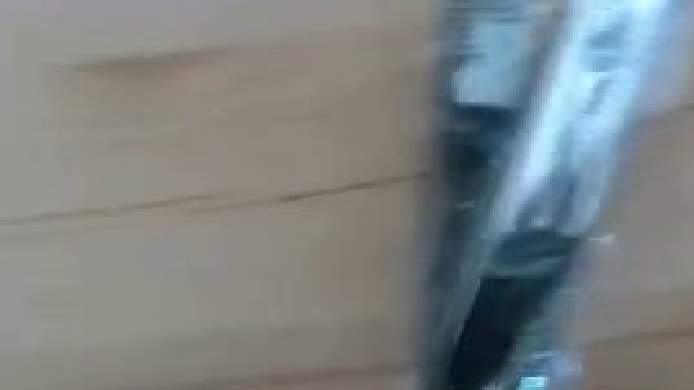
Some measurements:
please estimate depth for the spot at pixel column 568, row 112
(in mm) No need to be exact.
120
How far is the spot at pixel column 349, row 153 from where the picture was taken in mm? No need to be exact.
126
Are the camera and the spot at pixel column 91, row 267 less than 60 mm apart? (Y/N)
N
Estimate the real-world distance between the spot at pixel column 91, row 267 and the spot at pixel column 687, row 166. (in mm) No need to be exact.
92
For the log: distance between the spot at pixel column 143, row 99 and the spot at pixel column 349, row 153 in mm? No need to be exact.
31
Check whether the distance from the camera to the spot at pixel column 687, row 166 is below 50 mm. (Y/N)
N
Give me the direct distance from the spot at pixel column 568, row 112 to the spot at pixel column 81, row 269. (in mm) No need to be exact.
77
Depth of the spot at pixel column 349, row 337 from the viewer in mm? No need to be exact.
132
